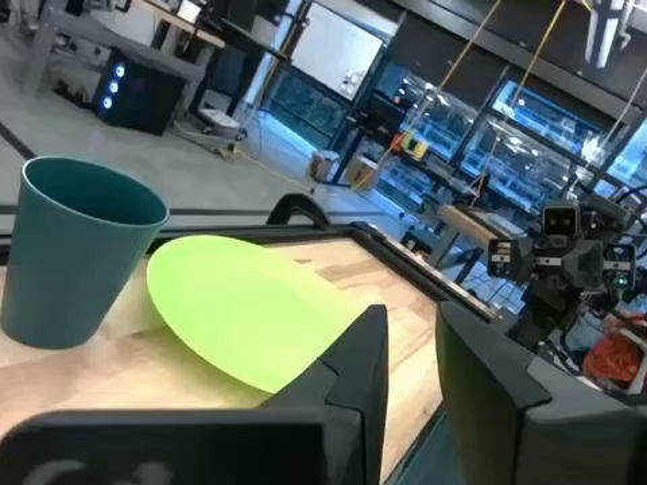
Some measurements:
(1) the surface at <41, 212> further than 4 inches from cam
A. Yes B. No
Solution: A
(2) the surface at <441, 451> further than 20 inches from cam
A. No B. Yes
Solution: A
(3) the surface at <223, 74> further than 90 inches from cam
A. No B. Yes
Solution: B
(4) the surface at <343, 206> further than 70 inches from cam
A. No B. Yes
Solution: B
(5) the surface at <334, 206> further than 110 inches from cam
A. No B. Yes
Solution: B
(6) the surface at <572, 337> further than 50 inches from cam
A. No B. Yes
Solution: A
